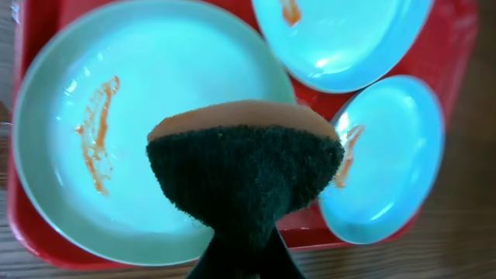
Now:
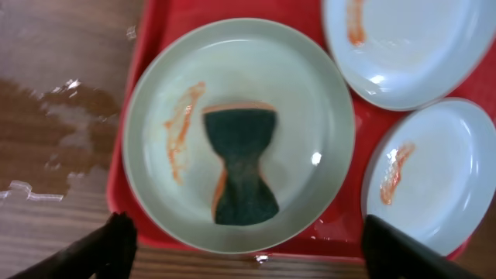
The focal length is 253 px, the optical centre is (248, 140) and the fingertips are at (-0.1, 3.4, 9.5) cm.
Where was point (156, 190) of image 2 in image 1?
[75, 207]
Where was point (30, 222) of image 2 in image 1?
out of view
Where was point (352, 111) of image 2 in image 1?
[293, 94]
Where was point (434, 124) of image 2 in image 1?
[381, 103]
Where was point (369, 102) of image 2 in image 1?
[313, 86]
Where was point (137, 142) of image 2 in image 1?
[39, 155]
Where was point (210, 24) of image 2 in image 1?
[111, 4]
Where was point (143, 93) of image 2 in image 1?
[37, 93]
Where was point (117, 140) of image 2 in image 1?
[10, 156]
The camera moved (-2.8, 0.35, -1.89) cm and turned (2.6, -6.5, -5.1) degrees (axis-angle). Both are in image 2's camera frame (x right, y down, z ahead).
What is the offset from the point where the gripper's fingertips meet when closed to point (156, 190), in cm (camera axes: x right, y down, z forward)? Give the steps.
Same point in image 1: (75, 207)
Lens distortion: small
With the camera's turn undone = (75, 207) rotated by (-2.6, 6.5, 5.1) degrees = (107, 201)
Parallax in x = 107 - 156 = -49 px
Pixels from centre = 107 - 248 = -141 px
Depth = (focal length * move right - pixels from centre * move ahead) / parallax = (253 * (-2.8) - (-141) * (-1.89)) / (-49) = (-708.4 - 266.49) / (-49) = -974.89 / (-49) = 19.9 cm
Right of the camera = (x - centre x) * depth / focal length = (156 - 248) * 19.9 / 253 = -7.2 cm
Down from the camera = (y - centre y) * depth / focal length = (190 - 140) * 19.9 / 253 = 3.9 cm
Offset = (right, down, depth) - fingertips = (-7.2, 3.9, 19.9) - (-0.1, 3.4, 9.5) = (-7.1, 0.5, 10.4) cm
Between the fingers? no
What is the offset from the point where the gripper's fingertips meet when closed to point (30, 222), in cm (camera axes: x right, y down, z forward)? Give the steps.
Same point in image 1: out of view, so can't triangulate
Estimated depth ~ 18.1 cm
Right of the camera ~ -15.8 cm
Down from the camera ~ 5.9 cm
Offset = (right, down, depth) - fingertips = (-15.8, 5.9, 18.1) - (-0.1, 3.4, 9.5) = (-15.7, 2.5, 8.6) cm
Between the fingers? no
